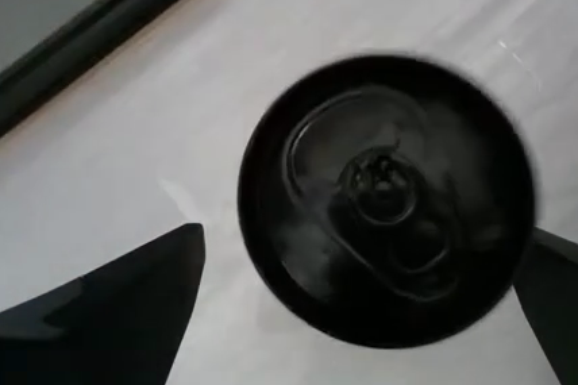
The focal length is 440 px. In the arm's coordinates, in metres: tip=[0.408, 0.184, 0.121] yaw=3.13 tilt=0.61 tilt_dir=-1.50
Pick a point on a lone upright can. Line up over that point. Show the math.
Lone upright can: at (386, 199)
Where the gripper would land: (352, 241)
Error right in the image ≈ 0.006 m
Error up in the image ≈ 0.005 m
Image right, in the arm's axes = (cos(yaw), sin(yaw)) = (cos(3.13), sin(3.13)) = (-1.000, 0.012)
Image up, in the arm's axes = (-sin(yaw), cos(yaw)) = (-0.012, -1.000)
Move = error right · image right + error up · image up = 0.006 · (-1.000, 0.012) + 0.005 · (-0.012, -1.000) = (-0.006, -0.005) m
New position = tip + move = (0.408, 0.184) + (-0.006, -0.005) = (0.402, 0.179) m
Length of the move = √((-0.006)² + (-0.005)²) = 0.008 m
Lined up already (within 0.02 m)? 0.008 < 0.02, so yes
